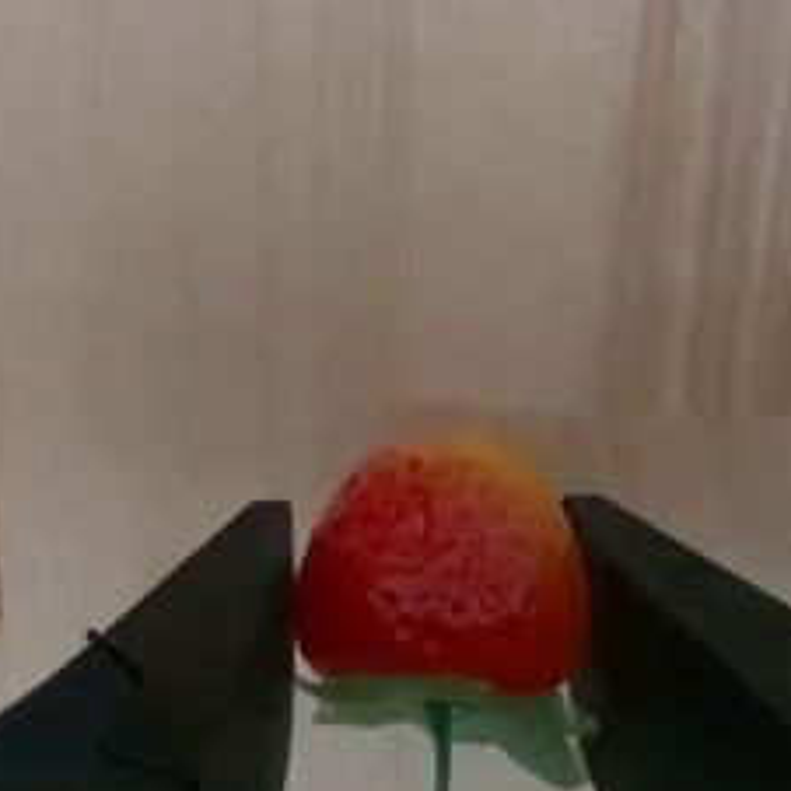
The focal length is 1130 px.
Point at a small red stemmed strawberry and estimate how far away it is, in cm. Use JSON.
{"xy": [439, 610], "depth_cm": 9.2}
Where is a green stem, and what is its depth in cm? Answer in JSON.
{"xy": [439, 708], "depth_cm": 9.4}
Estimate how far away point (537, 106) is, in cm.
10.9
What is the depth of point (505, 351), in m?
0.114
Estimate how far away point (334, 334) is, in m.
0.117
